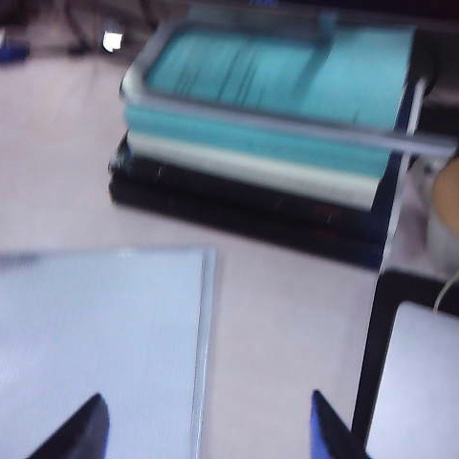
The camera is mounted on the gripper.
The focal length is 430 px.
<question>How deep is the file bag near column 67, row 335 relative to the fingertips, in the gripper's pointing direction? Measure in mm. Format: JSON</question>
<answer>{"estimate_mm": 221}</answer>
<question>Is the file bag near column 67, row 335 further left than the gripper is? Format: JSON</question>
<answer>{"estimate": true}</answer>
